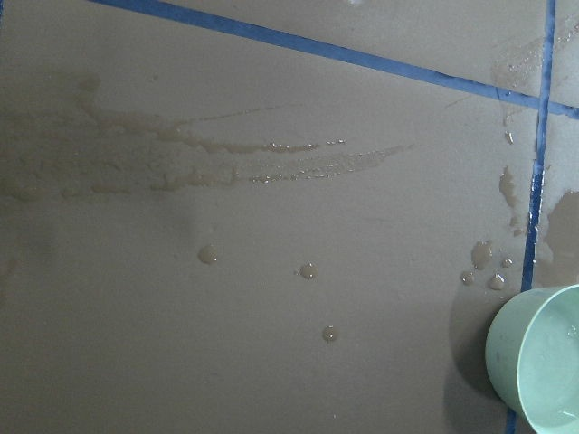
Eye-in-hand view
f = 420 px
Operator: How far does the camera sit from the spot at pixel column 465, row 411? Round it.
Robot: ~33 centimeters
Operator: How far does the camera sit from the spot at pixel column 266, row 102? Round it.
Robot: ~28 centimeters
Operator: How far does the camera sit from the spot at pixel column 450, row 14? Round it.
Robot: ~32 centimeters
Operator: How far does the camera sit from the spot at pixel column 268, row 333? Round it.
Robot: ~28 centimeters
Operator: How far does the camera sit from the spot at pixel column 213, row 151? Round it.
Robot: ~27 centimeters
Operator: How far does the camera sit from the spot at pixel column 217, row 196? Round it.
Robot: ~27 centimeters
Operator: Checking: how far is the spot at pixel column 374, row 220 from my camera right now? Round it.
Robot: ~30 centimeters
